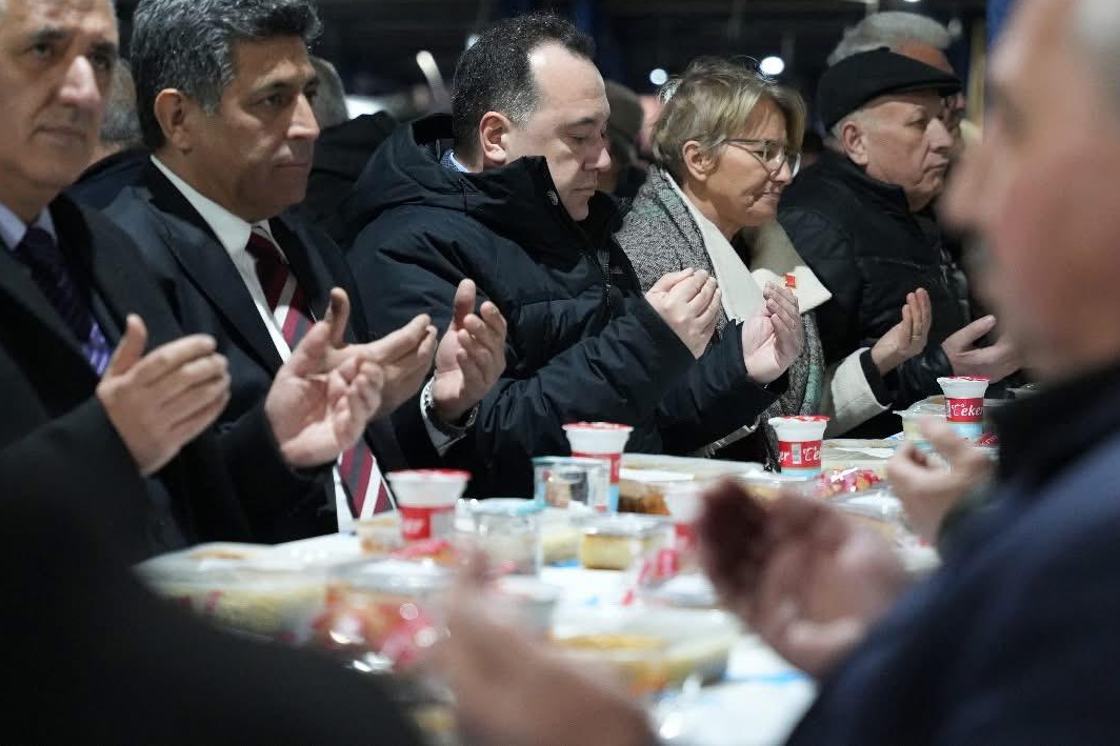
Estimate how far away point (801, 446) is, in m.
3.631
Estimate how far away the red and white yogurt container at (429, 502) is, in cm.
242.6
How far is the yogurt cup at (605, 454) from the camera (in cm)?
298.0
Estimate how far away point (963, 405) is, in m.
4.277
